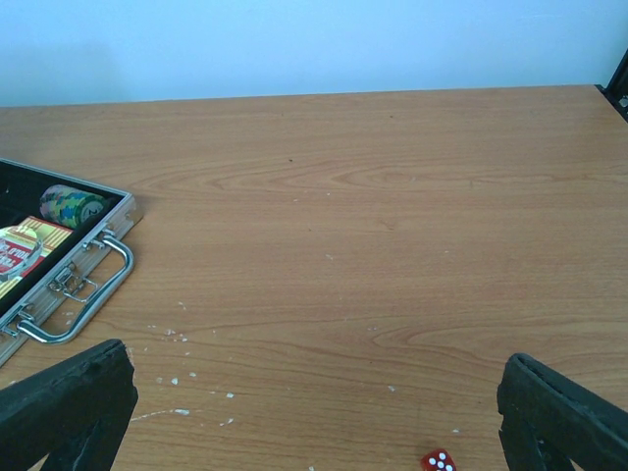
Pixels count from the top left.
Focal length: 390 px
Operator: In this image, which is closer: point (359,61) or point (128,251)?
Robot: point (128,251)
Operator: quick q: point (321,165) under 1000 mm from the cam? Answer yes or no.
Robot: yes
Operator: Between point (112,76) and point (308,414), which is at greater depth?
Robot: point (112,76)
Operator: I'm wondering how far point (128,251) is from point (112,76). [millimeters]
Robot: 367
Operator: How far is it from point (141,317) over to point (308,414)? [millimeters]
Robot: 164
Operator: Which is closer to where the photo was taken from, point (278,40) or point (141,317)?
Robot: point (141,317)
